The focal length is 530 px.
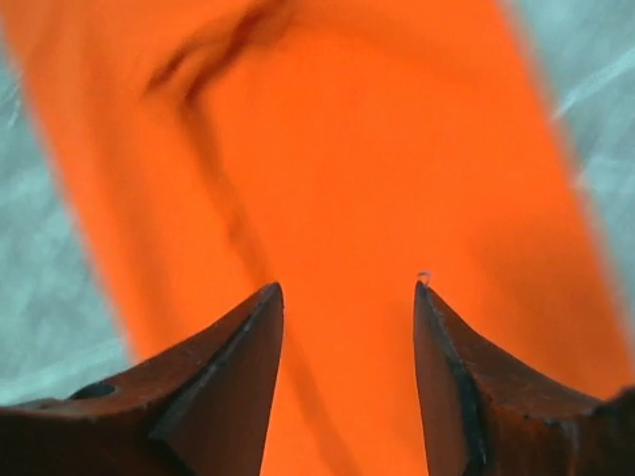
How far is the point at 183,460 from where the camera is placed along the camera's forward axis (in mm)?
74

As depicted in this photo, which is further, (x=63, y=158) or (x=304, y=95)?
(x=63, y=158)

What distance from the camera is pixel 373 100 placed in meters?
0.24

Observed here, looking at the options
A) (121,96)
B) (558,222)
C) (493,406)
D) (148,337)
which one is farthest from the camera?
(148,337)

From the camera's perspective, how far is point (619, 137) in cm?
22.6

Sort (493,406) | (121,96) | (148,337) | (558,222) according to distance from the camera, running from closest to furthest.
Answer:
1. (493,406)
2. (558,222)
3. (121,96)
4. (148,337)

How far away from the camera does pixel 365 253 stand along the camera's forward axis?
0.853 ft

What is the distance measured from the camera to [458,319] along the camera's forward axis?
11.4 centimetres

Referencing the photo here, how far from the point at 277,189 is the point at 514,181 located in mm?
114

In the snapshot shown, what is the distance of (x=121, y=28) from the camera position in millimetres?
253

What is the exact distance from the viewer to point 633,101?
0.728ft

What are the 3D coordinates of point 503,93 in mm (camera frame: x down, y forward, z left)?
(-66, 232, -85)

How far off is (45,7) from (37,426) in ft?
0.92

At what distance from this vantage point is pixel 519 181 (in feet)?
0.78

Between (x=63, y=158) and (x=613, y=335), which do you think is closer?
(x=613, y=335)

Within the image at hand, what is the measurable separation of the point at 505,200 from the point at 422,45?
81 millimetres

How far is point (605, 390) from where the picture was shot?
246 millimetres

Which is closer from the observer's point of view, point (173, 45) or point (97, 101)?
point (173, 45)

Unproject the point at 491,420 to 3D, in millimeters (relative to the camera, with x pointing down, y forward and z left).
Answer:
(21, 59, -20)

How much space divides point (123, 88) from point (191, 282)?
103 mm

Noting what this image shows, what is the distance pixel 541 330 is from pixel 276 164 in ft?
0.50

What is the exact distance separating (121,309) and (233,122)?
0.12 metres

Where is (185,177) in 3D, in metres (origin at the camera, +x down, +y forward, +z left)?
(-0.031, 0.270, 0.066)
